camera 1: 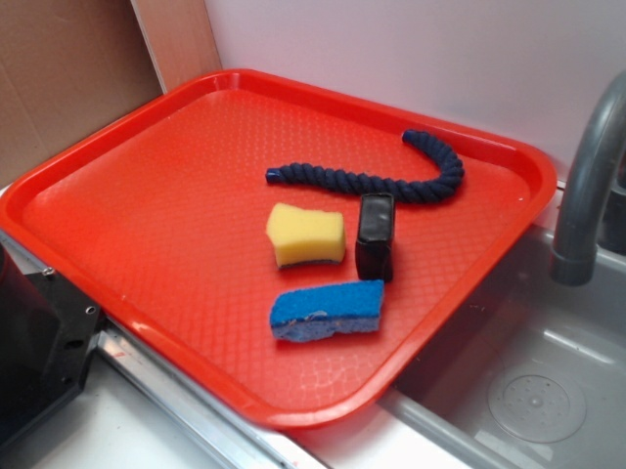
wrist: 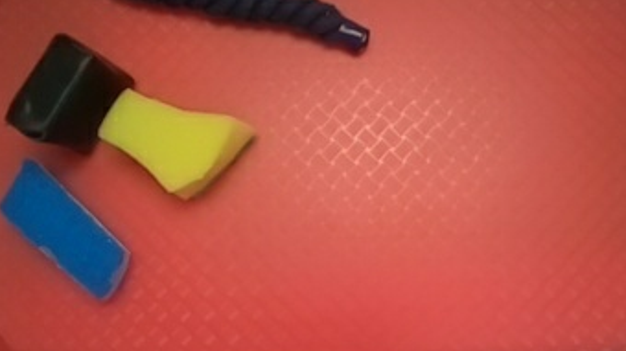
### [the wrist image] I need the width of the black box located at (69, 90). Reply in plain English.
Width-wise, the black box located at (69, 90) comes in at 35 millimeters.

